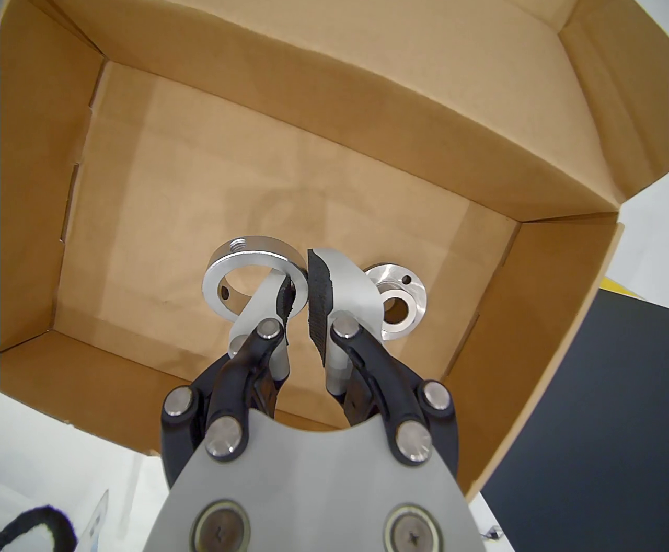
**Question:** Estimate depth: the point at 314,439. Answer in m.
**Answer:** 0.058 m

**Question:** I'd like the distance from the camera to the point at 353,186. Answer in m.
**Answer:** 0.171 m

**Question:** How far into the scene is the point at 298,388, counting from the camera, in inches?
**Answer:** 7.8 in

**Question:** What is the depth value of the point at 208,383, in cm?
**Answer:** 7.9 cm

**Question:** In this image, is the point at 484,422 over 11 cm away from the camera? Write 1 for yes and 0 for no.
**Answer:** 1

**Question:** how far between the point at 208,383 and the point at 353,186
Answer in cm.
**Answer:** 14.2 cm

